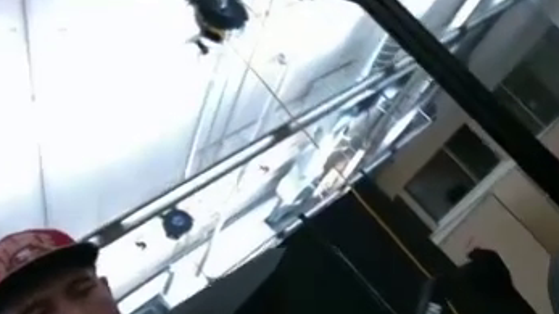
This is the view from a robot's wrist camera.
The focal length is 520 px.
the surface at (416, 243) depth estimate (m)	2.8
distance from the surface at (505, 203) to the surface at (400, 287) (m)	1.5
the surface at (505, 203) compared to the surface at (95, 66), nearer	surface at (95, 66)
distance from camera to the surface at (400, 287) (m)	2.6
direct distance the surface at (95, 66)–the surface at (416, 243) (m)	2.0
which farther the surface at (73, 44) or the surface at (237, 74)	surface at (237, 74)
